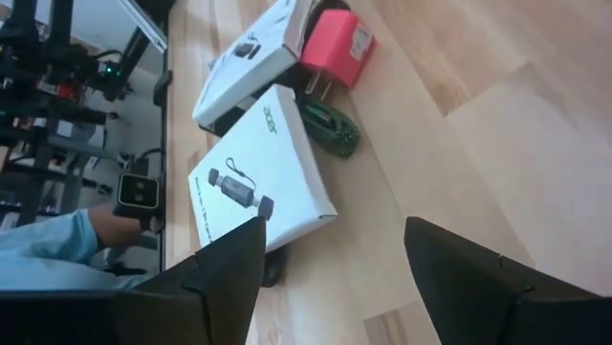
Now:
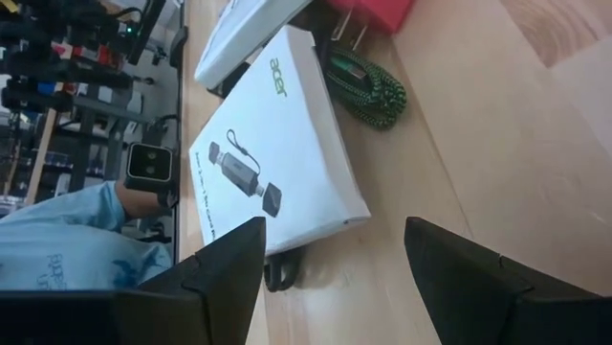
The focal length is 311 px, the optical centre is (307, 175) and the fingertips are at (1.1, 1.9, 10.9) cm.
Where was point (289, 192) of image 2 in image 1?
[279, 201]
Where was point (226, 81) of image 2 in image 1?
[218, 121]
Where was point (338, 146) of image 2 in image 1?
[314, 168]
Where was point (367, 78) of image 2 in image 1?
[332, 120]
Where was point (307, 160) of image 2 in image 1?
[292, 177]
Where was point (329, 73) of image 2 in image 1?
[305, 117]
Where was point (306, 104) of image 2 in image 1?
[291, 139]
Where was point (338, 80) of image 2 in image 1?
[312, 122]
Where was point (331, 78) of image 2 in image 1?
[306, 120]
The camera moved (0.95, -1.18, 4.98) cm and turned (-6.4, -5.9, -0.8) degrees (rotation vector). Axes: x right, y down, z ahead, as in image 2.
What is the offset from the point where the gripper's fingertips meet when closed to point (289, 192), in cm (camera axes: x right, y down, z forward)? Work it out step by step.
Match in image 1: (279, 201)
Lens distortion: small
Corrected for the turn = (279, 201) rotated by (6.4, 5.9, 0.8) degrees = (311, 166)
Shift in y = 166 - 192 = -26 px
Pixels from centre = 166 - 175 = -9 px
Depth = (focal length * move down - pixels from centre * move ahead) / shift = (311 * (-1.18) - (-9) * 4.98) / (-26) = (-366.98 - (-44.82)) / (-26) = -322.16 / (-26) = 12.4 cm
Right of the camera = (x - centre x) * depth / focal length = (289 - 307) * 12.4 / 311 = -0.7 cm
Down from the camera = (y - centre y) * depth / focal length = (192 - 175) * 12.4 / 311 = 0.7 cm
Offset = (right, down, depth) - fingertips = (-0.7, 0.7, 12.4) - (1.1, 1.9, 10.9) = (-1.8, -1.2, 1.5) cm
Would closing now pinch that exact spot? no
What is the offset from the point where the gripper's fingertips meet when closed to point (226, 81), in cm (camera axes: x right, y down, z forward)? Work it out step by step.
Match in image 1: (218, 121)
Lens distortion: small
Corrected for the turn = (218, 121) rotated by (6.4, 5.9, 0.8) degrees = (251, 85)
Shift in x = 251 - 226 = 25 px
Pixels from centre = 251 - 307 = -56 px
Depth = (focal length * move right - pixels from centre * move ahead) / shift = (311 * 0.95 - (-56) * 4.98) / 25 = (295.45 - (-278.88)) / 25 = 574.33 / 25 = 23.0 cm
Right of the camera = (x - centre x) * depth / focal length = (226 - 307) * 23.0 / 311 = -6.0 cm
Down from the camera = (y - centre y) * depth / focal length = (81 - 175) * 23.0 / 311 = -7.0 cm
Offset = (right, down, depth) - fingertips = (-6.0, -7.0, 23.0) - (1.1, 1.9, 10.9) = (-7.1, -8.9, 12.1) cm
Would closing now pinch that exact spot? no
